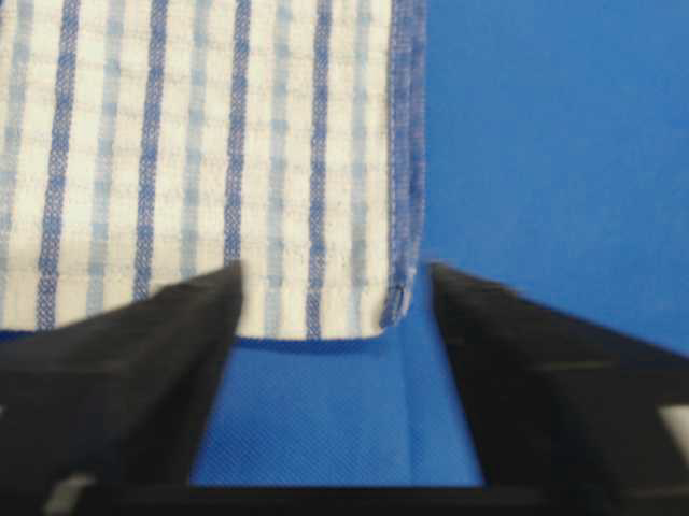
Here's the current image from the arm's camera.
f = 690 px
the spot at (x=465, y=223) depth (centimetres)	22.4
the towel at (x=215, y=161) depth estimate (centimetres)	21.4
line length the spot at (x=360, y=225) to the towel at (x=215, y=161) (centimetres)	4.9
